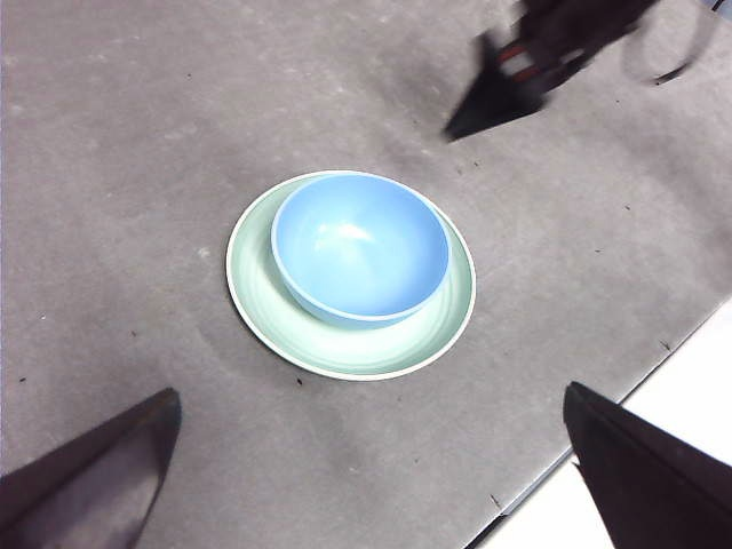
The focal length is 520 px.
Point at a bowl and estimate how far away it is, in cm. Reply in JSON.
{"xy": [360, 247], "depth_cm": 44.7}
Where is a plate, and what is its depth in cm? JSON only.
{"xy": [342, 353], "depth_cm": 39.0}
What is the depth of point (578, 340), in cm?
44.2
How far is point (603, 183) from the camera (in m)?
0.557
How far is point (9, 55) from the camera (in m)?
0.505
